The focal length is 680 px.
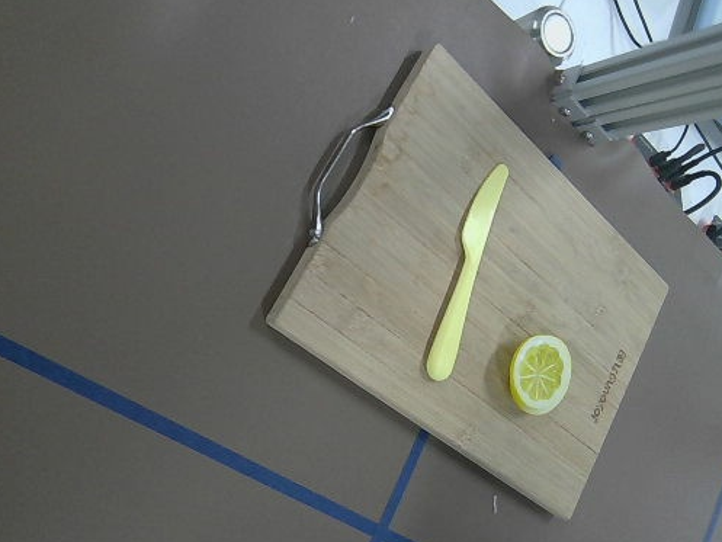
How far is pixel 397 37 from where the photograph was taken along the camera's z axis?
49.9cm

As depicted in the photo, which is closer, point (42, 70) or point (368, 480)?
point (42, 70)

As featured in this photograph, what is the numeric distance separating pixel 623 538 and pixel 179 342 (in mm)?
472

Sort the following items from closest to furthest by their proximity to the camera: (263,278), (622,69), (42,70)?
(42,70) → (263,278) → (622,69)

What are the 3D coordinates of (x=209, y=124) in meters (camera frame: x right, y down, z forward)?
(-0.095, -0.092, 0.426)

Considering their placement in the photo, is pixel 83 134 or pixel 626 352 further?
pixel 626 352

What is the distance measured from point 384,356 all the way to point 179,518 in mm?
173

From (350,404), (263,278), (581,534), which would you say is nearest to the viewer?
(263,278)

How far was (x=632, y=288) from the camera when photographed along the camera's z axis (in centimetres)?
62.0

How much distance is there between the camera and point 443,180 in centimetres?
50.5

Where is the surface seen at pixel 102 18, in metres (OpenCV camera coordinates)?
(-0.150, -0.146, 0.393)

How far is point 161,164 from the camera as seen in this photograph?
411 millimetres

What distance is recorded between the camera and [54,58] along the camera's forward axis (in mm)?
380

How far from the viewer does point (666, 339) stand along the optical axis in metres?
0.665

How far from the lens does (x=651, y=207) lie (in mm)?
649

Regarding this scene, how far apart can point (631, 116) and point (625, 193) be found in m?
0.095

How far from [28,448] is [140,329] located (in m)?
0.090

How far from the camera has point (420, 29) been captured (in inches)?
20.07

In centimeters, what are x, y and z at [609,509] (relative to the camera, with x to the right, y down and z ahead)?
(23.0, 22.1, 62.5)

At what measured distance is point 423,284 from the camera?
0.495m

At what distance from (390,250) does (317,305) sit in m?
0.069

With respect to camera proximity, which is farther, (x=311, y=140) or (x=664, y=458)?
(x=664, y=458)

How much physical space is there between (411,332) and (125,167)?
0.737ft
